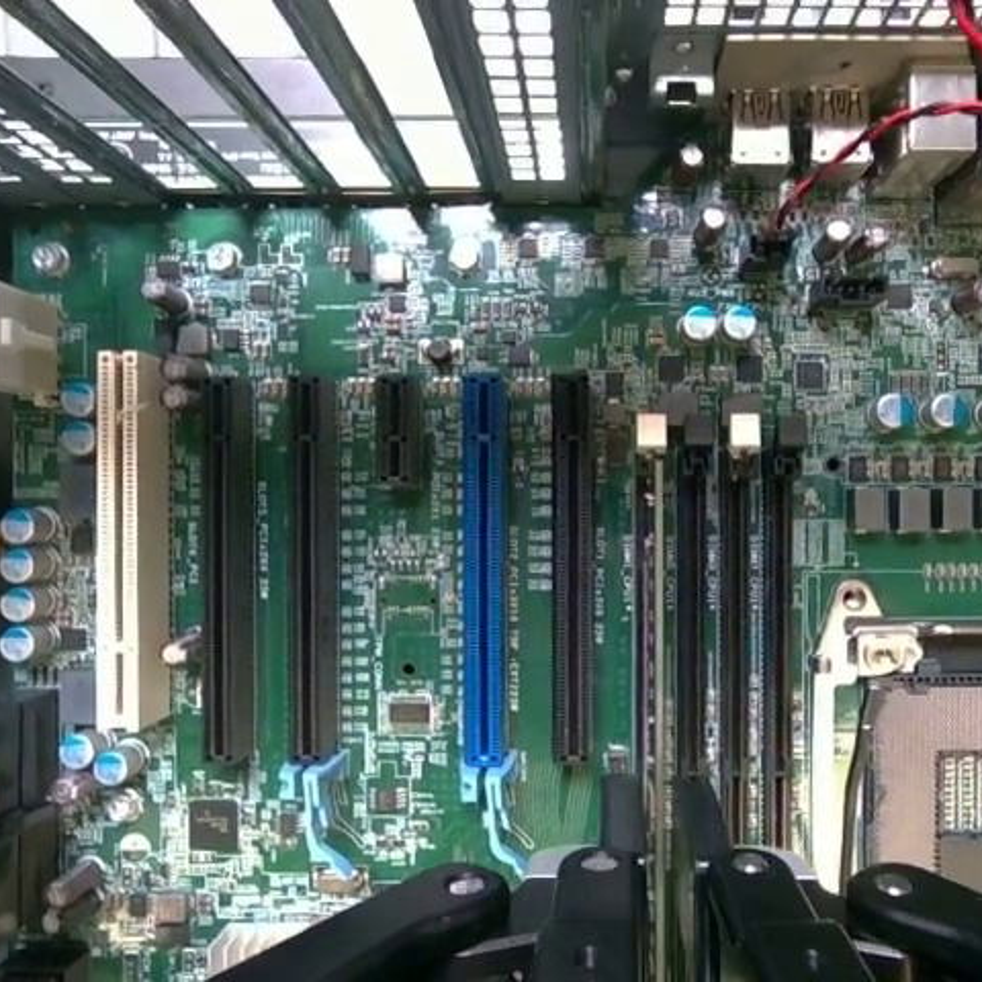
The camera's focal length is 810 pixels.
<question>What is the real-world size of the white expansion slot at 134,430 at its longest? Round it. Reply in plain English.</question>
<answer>I make the white expansion slot at 134,430 about 8 cm.</answer>
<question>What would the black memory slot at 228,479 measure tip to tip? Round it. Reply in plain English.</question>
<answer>About 9 cm.</answer>
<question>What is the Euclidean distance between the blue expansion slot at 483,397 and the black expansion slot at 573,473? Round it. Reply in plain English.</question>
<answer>Around 3 cm, point to point.</answer>
